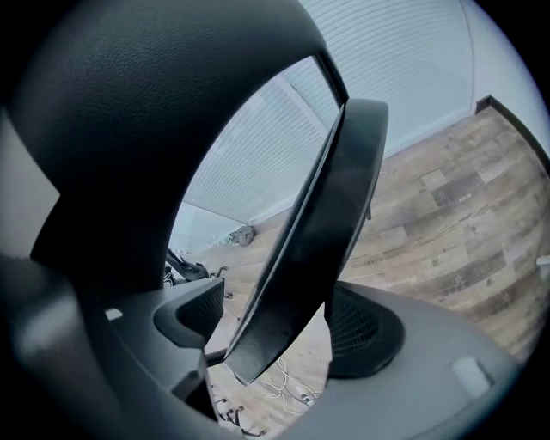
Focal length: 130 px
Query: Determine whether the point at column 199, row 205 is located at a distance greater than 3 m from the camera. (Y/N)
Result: N
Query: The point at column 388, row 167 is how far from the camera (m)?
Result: 0.635 m
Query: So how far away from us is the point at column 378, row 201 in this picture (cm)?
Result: 64.0 cm
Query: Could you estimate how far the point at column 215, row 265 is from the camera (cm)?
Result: 200.2 cm
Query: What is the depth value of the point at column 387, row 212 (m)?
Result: 0.590 m
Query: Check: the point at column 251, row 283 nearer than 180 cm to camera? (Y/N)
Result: Y
